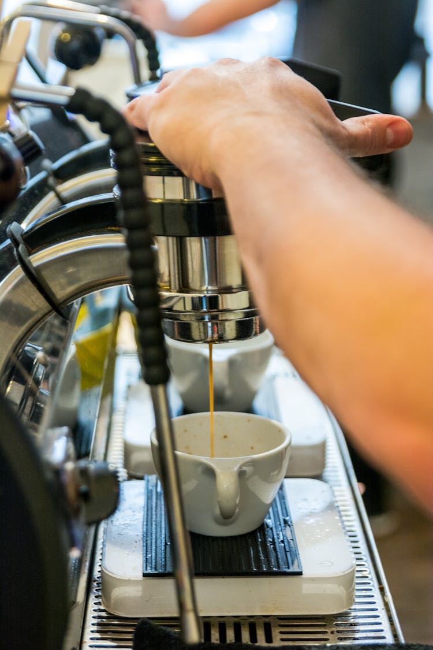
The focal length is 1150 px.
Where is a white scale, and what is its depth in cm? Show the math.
Pixel: (238, 590)
Edge pixels: (102, 565), (332, 494)
Size in the image = √((332 - 102)² + (565 - 494)²) = 241 px
Real size ≈ 13.5 cm
Distance = focal length · real size / size in the image = 1150 · 13.5 / 241 = 64.4 cm
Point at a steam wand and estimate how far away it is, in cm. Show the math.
Pixel: (146, 318)
Edge pixels: (84, 92), (197, 641)
Size in the image = √((197 - 84)² + (641 - 92)²) = 561 px
Real size ≈ 24.0 cm
Distance = focal length · real size / size in the image = 1150 · 24.0 / 561 = 49.2 cm
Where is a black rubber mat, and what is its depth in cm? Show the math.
Pixel: (222, 550)
Edge pixels: (142, 535), (297, 551)
Size in the image = √((297 - 142)² + (551 - 535)²) = 156 px
Real size ≈ 8.7 cm
Distance = focal length · real size / size in the image = 1150 · 8.7 / 156 = 64.1 cm
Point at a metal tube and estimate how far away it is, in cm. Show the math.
Pixel: (175, 519)
Edge pixels: (160, 384), (193, 641)
Size in the image = √((193 - 160)² + (641 - 384)²) = 259 px
Real size ≈ 11.5 cm
Distance = focal length · real size / size in the image = 1150 · 11.5 / 259 = 51.1 cm
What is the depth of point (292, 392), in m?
0.864
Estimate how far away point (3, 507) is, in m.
0.475
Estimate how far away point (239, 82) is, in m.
0.569
